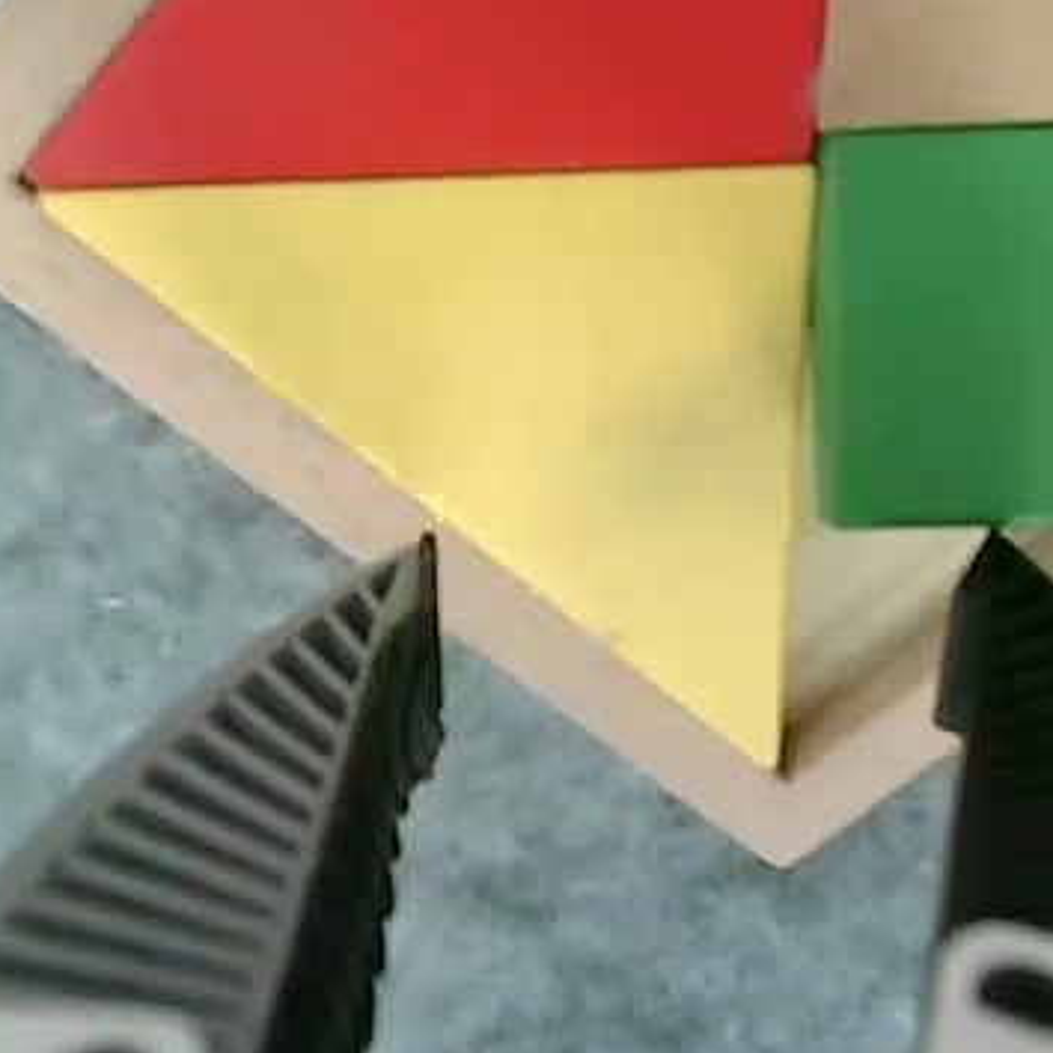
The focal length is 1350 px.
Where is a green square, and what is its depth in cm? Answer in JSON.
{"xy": [1018, 287], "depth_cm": 10.9}
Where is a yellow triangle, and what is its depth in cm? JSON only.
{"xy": [563, 355], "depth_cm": 12.2}
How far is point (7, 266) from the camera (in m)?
0.12
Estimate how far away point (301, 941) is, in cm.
8.4
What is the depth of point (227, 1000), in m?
0.08
